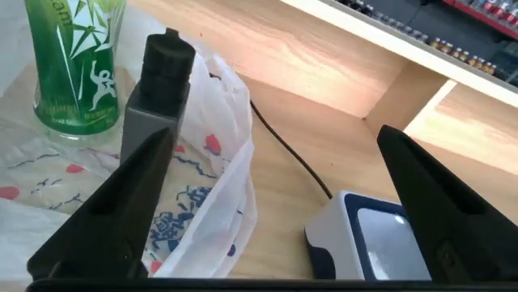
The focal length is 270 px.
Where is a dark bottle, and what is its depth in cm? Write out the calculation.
Location: (155, 105)
Edge pixels: (132, 92), (184, 104)
Size in the image = sqrt((184 - 132)**2 + (104 - 92)**2) = 53 px
Physical size ~ 3.5 cm
Depth = focal length * physical size / size in the image = 270 * 3.5 / 53 = 17.8 cm
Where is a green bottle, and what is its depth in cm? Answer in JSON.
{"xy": [74, 24], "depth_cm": 18.6}
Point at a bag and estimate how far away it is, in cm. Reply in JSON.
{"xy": [205, 214], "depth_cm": 20.9}
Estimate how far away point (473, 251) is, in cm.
6.8
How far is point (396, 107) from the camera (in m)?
0.495
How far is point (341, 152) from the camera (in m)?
0.439
